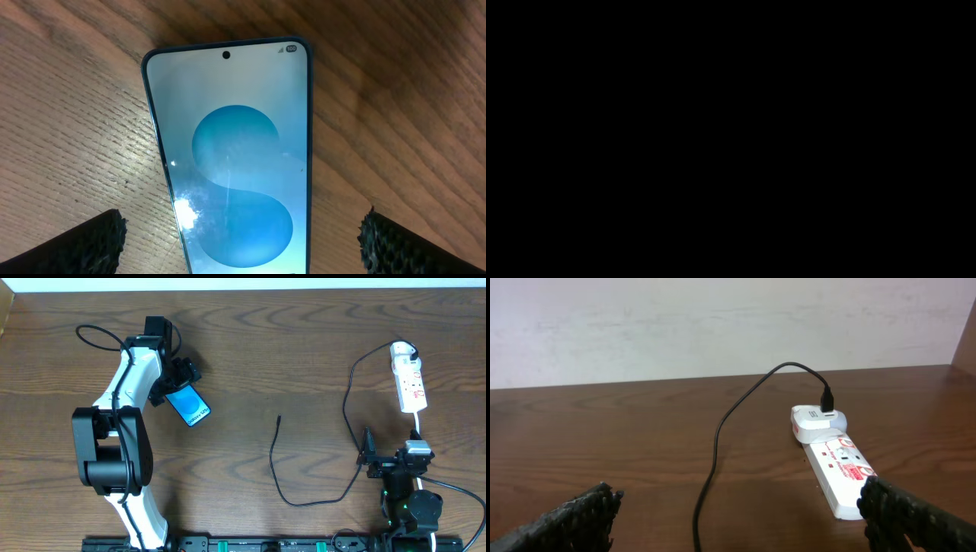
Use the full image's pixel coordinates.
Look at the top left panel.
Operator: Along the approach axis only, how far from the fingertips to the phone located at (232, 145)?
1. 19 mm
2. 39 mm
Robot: 2.
